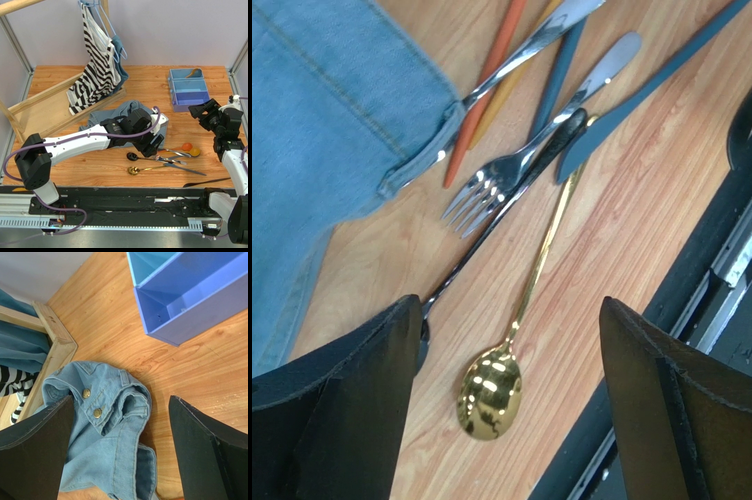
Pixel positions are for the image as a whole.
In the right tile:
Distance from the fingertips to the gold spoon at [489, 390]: 5 in.
